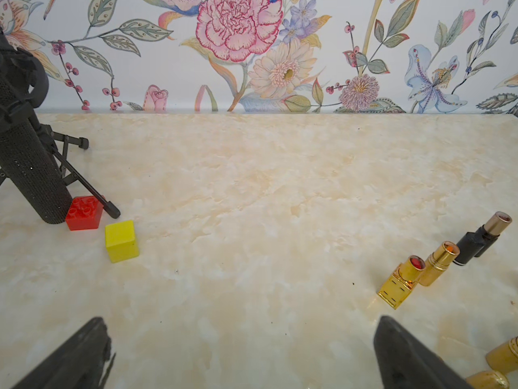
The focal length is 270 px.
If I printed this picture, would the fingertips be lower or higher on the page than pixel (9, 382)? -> Higher.
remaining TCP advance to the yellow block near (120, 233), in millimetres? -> 180 mm.
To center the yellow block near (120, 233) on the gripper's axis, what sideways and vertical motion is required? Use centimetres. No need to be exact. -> 13 cm to the left, then 10 cm down.
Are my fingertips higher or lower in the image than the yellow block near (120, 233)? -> Lower.
